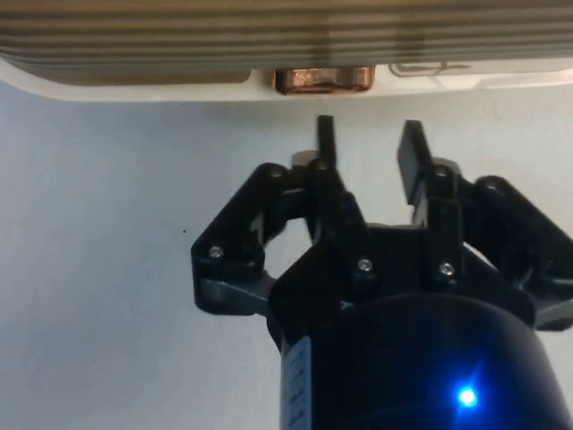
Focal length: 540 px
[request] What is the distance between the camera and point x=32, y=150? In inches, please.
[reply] 15.7 in.
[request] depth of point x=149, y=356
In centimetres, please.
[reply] 46.9 cm.
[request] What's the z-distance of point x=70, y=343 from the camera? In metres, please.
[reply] 0.462 m.
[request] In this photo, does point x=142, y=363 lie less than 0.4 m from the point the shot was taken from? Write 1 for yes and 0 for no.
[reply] 0
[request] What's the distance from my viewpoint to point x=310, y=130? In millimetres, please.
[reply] 396 mm.
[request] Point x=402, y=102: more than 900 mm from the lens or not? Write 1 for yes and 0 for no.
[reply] 0
